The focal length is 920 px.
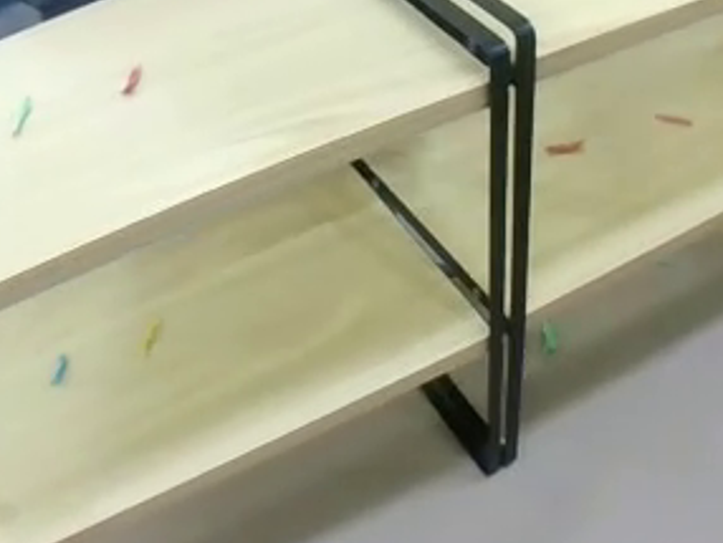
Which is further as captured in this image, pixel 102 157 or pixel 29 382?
pixel 29 382

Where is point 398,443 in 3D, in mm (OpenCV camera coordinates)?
(28, 127, 671)

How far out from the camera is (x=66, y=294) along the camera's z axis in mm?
593

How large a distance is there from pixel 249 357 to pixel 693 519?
333mm

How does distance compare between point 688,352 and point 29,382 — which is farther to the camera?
point 688,352

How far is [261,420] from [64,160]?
19.0 centimetres

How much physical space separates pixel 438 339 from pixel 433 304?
0.029m

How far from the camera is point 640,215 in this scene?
58.7 centimetres

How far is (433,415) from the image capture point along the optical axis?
68.5cm

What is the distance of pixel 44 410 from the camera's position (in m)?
0.527

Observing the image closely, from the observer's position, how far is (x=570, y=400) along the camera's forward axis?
2.241ft

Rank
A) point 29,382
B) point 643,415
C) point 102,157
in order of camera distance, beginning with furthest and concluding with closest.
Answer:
point 643,415
point 29,382
point 102,157

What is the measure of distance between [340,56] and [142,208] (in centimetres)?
12.4

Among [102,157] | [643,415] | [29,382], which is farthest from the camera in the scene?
[643,415]

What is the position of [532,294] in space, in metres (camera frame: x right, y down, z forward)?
(0.104, 0.013, 0.551)

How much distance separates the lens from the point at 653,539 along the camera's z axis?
59.8 cm

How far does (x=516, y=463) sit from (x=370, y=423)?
0.115 metres

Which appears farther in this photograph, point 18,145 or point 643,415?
point 643,415

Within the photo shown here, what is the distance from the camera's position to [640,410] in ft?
2.199

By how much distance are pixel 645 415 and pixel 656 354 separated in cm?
6.1

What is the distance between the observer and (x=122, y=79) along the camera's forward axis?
440 mm

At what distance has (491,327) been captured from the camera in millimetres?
522

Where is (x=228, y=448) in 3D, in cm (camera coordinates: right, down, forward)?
(-7.4, 9.8, 49.9)
